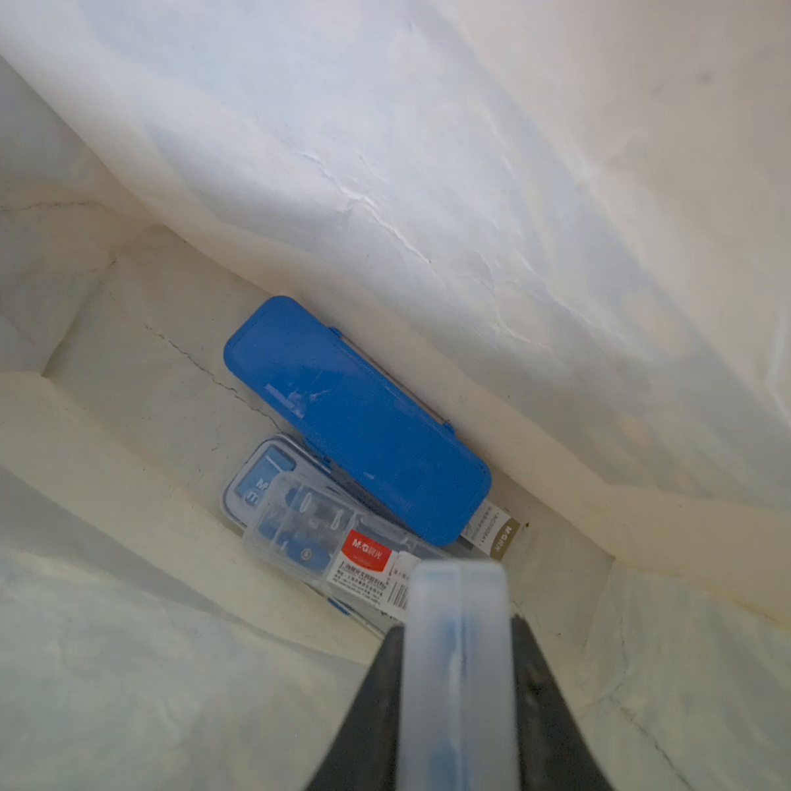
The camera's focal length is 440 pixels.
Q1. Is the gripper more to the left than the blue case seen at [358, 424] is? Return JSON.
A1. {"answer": false}

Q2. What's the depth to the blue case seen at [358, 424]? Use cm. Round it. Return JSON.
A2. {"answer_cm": 24}

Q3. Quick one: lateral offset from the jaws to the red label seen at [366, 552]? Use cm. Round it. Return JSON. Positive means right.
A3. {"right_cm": -5}

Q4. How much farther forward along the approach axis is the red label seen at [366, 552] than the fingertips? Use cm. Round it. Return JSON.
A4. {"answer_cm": 10}

